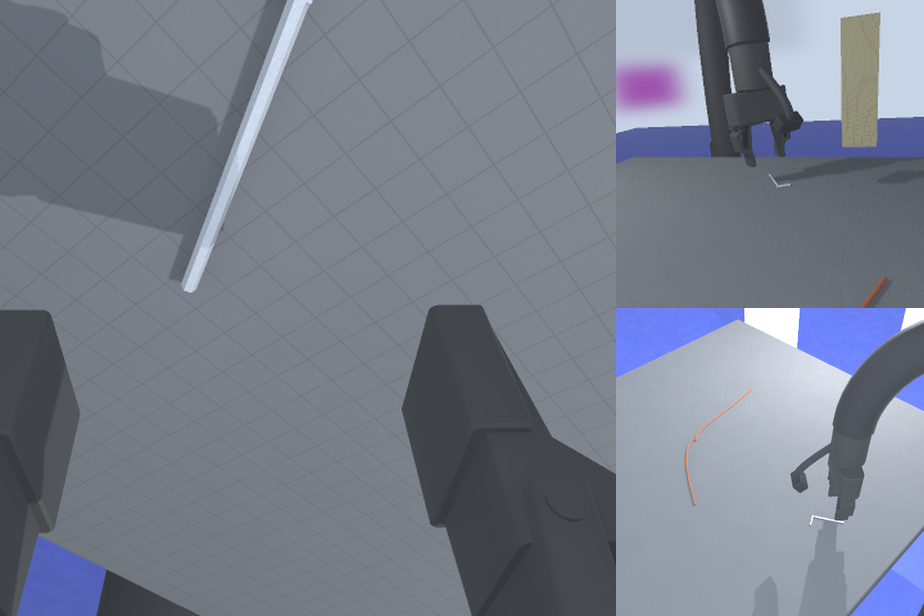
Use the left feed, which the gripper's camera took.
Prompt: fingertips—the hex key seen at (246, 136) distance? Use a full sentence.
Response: The distance from the fingertips to the hex key seen at (246, 136) is 4.3 centimetres.

